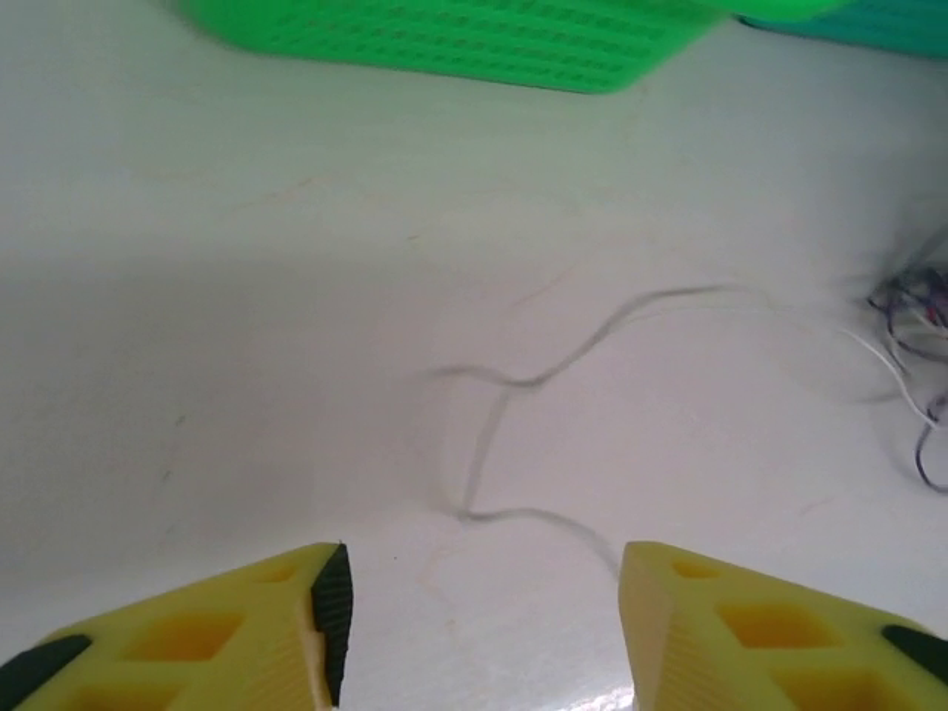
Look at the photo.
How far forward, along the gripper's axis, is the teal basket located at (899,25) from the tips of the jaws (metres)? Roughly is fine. approx. 0.29m
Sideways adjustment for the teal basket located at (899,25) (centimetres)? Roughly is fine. 22cm to the right
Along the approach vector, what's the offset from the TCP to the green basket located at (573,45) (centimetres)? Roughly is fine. approx. 16cm
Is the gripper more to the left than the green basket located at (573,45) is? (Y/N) Y
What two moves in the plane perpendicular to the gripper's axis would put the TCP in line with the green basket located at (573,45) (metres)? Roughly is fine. 0.03m to the right, 0.08m up
